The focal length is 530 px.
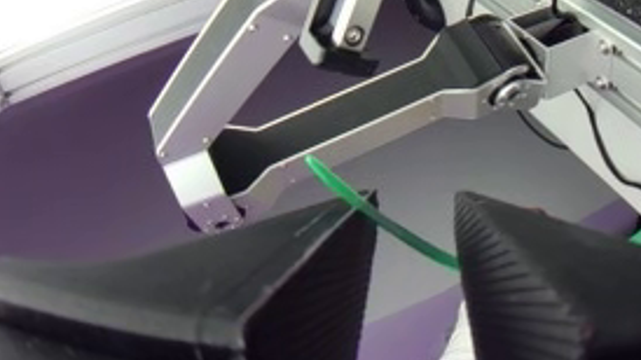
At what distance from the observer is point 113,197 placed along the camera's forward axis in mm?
1731

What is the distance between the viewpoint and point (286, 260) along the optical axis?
65 mm

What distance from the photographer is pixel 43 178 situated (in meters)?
1.78

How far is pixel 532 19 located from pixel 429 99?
136 mm

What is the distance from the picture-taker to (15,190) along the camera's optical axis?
1758mm

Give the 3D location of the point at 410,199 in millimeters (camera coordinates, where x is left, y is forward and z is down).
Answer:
(-288, 1709, 67)

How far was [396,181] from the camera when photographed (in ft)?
5.79

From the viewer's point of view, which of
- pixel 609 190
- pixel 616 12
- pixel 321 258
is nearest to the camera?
pixel 321 258

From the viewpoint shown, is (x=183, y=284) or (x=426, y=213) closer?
(x=183, y=284)

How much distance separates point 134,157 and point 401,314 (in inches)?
40.72

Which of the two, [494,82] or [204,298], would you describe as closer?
[204,298]

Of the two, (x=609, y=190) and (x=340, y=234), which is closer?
(x=340, y=234)

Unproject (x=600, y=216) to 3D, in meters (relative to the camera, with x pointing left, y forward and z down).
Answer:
(-0.863, 1.512, 0.146)

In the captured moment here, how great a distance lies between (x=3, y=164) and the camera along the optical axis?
1826 mm

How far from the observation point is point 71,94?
6.485 ft

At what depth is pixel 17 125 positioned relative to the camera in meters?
1.91

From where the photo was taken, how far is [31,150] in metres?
1.85

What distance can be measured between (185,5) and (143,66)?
1.43 m

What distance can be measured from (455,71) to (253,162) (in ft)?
0.60

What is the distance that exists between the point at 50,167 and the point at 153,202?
18.47 inches

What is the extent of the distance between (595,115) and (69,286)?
588 millimetres

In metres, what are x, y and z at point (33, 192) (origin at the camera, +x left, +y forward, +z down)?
(1.049, 1.751, 0.100)

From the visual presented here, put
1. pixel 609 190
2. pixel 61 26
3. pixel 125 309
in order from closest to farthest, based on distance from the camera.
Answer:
pixel 125 309, pixel 61 26, pixel 609 190
